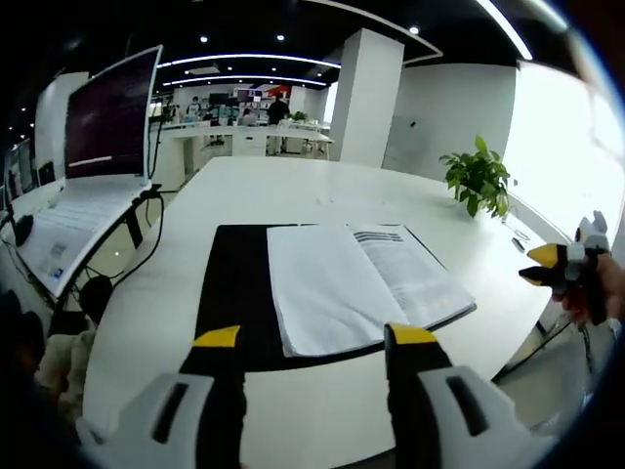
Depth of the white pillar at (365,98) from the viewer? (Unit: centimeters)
237.1 centimeters

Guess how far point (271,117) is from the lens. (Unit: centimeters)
384.8 centimeters

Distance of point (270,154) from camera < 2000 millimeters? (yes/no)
no

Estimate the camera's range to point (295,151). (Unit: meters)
4.778 meters

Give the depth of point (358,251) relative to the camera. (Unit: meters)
0.402 meters

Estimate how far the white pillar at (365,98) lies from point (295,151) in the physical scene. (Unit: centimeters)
268.8 centimeters

